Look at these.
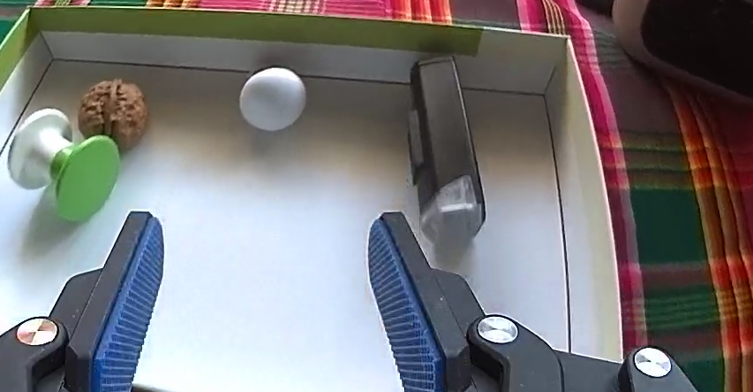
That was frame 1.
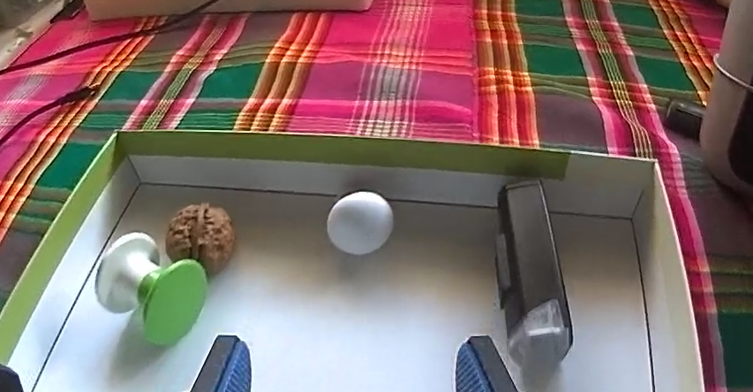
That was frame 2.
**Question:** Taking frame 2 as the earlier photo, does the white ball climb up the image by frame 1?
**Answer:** yes

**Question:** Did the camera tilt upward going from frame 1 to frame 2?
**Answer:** yes

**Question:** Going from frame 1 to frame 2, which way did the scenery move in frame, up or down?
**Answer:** down

